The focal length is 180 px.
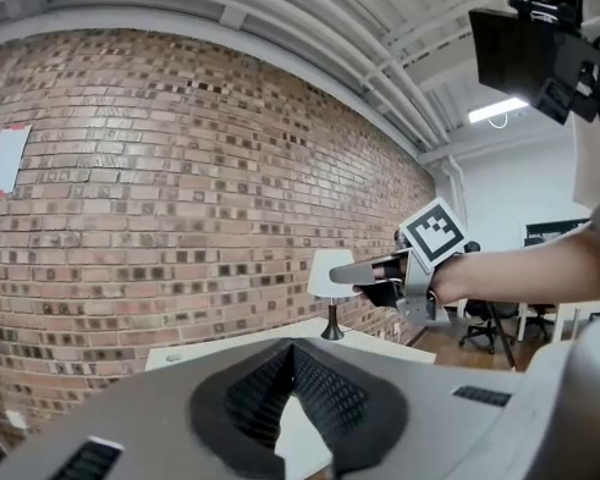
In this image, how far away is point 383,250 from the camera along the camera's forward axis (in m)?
1.406

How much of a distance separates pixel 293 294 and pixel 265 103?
3.384 ft

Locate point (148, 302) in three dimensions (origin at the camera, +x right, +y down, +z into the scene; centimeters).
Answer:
(-52.7, 21.7, 50.0)

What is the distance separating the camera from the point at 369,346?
1.925ft

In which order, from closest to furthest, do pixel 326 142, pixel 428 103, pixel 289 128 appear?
pixel 289 128, pixel 326 142, pixel 428 103

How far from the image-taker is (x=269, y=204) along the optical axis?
32.92 inches

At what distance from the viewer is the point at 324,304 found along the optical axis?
3.255ft

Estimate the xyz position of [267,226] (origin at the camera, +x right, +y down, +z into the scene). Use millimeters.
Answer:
(-148, -62, 820)

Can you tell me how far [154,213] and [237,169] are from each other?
0.389m

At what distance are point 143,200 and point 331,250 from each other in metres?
0.710

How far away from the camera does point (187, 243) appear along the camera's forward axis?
0.609 metres

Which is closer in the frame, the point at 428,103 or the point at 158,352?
the point at 158,352

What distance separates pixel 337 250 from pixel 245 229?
0.390m

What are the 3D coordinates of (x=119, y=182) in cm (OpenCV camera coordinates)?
(-63.3, -21.5, 46.3)

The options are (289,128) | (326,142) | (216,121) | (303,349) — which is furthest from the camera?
(326,142)

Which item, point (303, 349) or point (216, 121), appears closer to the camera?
point (303, 349)

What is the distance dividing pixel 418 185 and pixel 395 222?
1033 millimetres

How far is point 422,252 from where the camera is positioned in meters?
0.194

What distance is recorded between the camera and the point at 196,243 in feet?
2.062

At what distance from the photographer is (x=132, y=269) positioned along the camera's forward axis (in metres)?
0.479

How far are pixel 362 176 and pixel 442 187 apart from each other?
94.82 inches

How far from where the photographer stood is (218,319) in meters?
0.647
